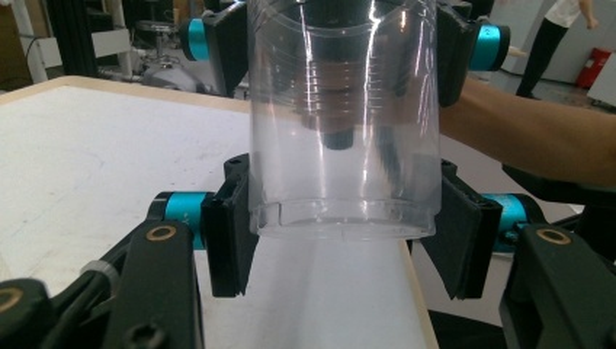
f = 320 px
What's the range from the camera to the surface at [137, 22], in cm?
265.8
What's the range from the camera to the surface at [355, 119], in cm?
7.9
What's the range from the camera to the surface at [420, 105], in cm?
8.2
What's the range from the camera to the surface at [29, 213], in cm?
25.2
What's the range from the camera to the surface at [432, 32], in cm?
8.4
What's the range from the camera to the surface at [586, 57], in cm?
441.2
